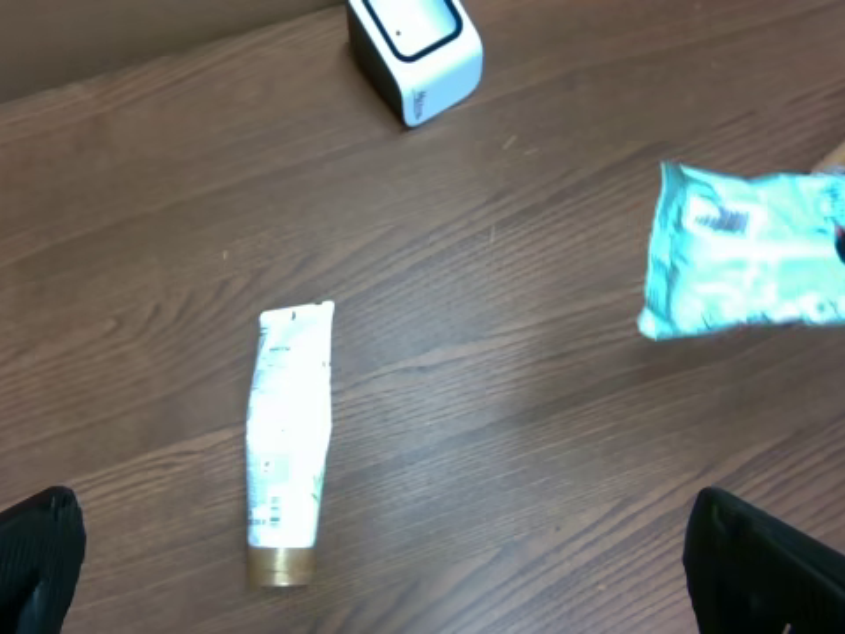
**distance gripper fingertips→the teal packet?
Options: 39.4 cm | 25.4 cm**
25.4 cm

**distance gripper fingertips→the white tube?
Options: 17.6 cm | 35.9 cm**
35.9 cm

